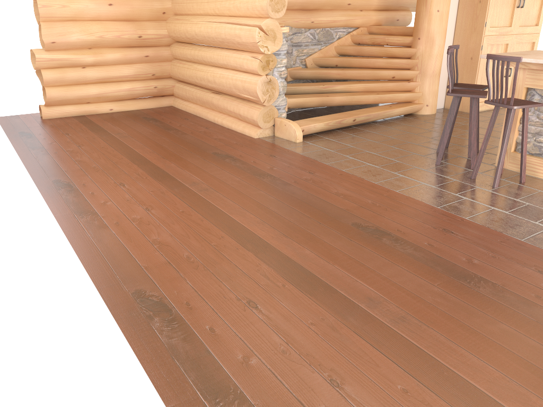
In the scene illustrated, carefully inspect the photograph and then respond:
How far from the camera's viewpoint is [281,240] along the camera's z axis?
3796 millimetres

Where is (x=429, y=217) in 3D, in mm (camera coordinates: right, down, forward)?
(1421, 122, 4235)

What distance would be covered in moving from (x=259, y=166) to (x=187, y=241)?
2050mm

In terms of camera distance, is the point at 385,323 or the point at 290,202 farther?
the point at 290,202

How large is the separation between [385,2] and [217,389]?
8429 mm

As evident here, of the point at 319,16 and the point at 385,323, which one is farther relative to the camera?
the point at 319,16

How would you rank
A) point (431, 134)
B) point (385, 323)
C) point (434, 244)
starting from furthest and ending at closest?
point (431, 134) → point (434, 244) → point (385, 323)

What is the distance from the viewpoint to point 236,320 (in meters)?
2.82

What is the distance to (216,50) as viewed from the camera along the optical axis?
7.47 meters

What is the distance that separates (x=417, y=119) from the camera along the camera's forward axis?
802 centimetres

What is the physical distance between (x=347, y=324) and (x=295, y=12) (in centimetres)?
654

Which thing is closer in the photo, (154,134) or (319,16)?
(154,134)

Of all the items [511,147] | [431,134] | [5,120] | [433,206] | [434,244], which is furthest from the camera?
[5,120]

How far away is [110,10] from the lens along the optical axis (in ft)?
26.4

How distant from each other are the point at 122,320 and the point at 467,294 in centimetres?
219

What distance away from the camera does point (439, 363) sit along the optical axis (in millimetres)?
2478

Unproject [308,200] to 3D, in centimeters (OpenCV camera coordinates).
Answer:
(36, -3, 461)

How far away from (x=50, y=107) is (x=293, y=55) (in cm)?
428

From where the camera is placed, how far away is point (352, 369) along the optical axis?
244cm

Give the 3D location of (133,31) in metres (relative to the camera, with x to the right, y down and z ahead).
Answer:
(-2.43, -3.03, 8.27)

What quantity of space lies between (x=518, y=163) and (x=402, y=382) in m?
3.97

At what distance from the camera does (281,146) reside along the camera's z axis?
254 inches

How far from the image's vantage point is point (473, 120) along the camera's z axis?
5.36 metres
